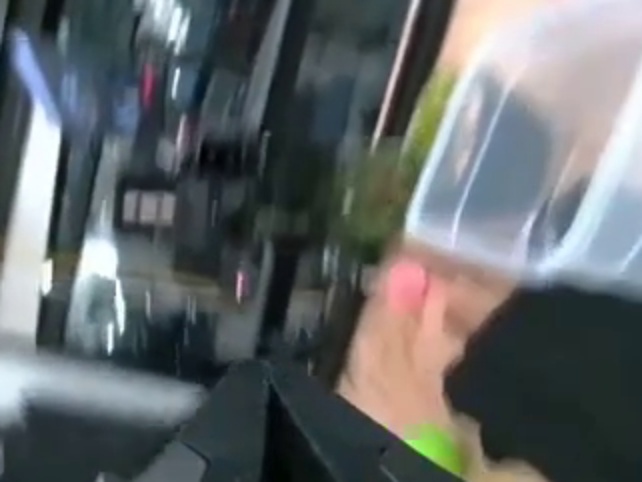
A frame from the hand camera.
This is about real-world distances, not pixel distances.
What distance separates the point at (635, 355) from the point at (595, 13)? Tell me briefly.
Estimated: 14.7 cm.
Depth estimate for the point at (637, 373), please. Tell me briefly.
Depth: 30.5 cm.
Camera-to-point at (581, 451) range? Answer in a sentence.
I'd say 31.8 cm.
